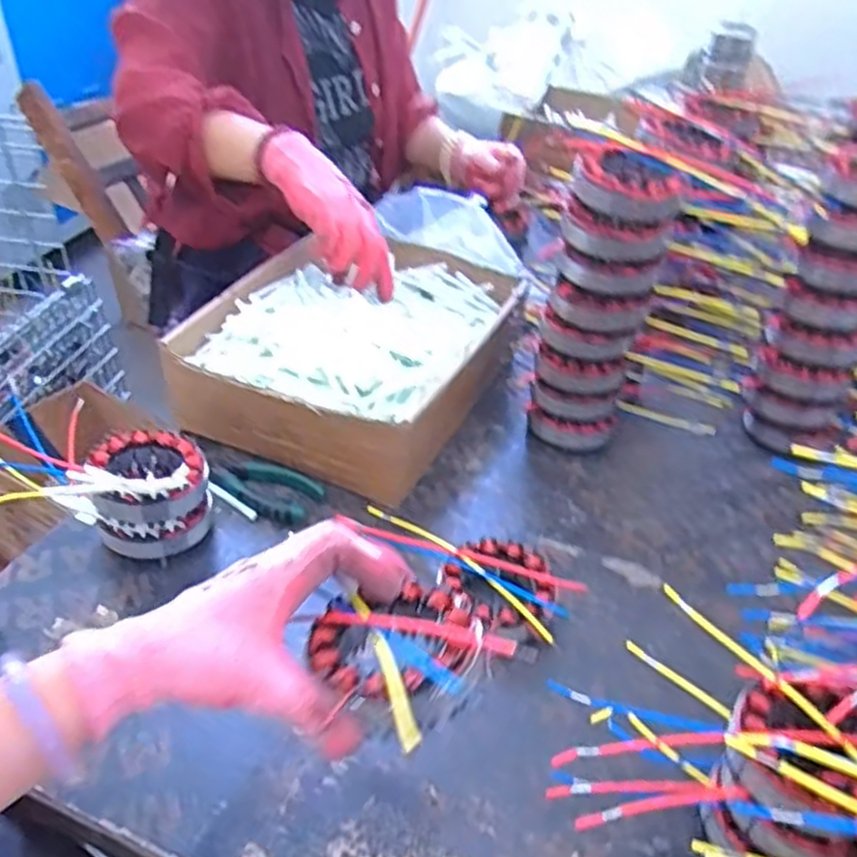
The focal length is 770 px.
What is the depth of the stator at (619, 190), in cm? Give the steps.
Edges: (572, 173), (680, 205)
Physical size: about 8.8 cm
Apparent size = sqrt((680 - 572)^2 + (205 - 173)^2) = 113 px
Depth = focal length * physical size / apparent size = 770 * 8.8 / 113 = 60.0 cm
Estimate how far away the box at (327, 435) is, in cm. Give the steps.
Edges: (165, 335), (449, 443)
Physical size: about 30.0 cm
Apparent size = sqrt((449 - 165)^2 + (443 - 335)^2) = 304 px
Depth = focal length * physical size / apparent size = 770 * 30.0 / 304 = 76.0 cm
